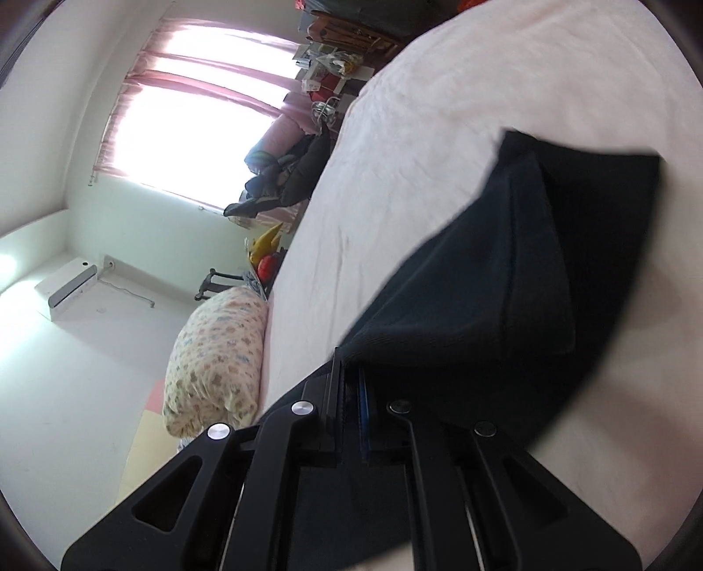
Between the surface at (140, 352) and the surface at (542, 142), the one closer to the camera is the surface at (542, 142).
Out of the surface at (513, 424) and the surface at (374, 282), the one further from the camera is the surface at (374, 282).
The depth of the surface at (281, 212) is 222 cm.
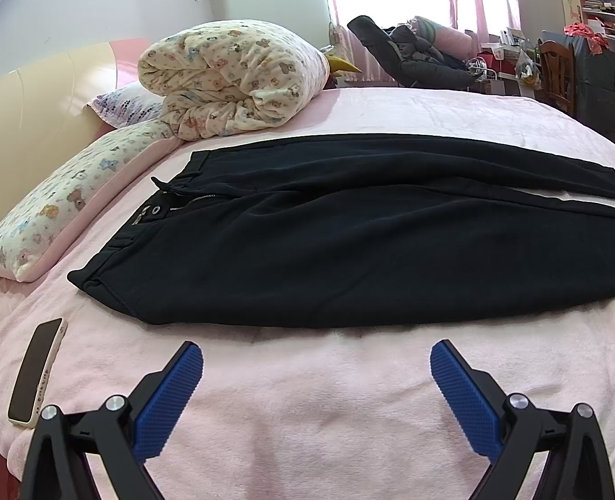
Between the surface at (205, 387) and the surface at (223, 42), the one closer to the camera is the surface at (205, 387).
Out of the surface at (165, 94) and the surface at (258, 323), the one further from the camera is the surface at (165, 94).
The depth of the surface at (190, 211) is 33 cm.
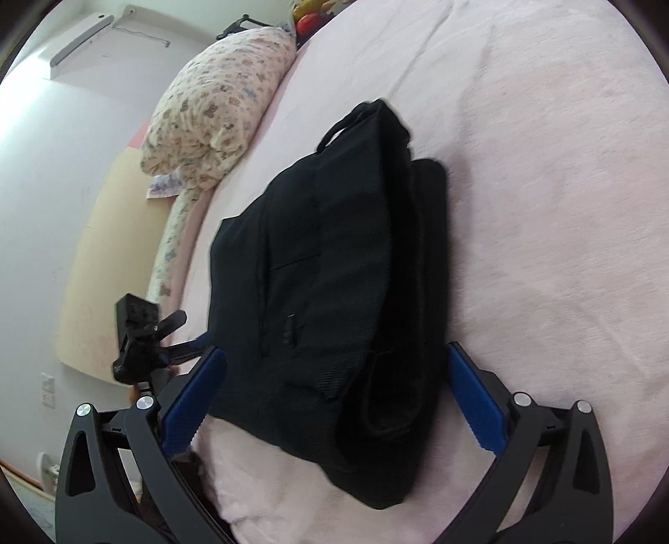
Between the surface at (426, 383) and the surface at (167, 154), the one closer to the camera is the surface at (426, 383).
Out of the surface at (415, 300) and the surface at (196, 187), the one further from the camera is the surface at (196, 187).
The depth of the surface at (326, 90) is 35 cm.
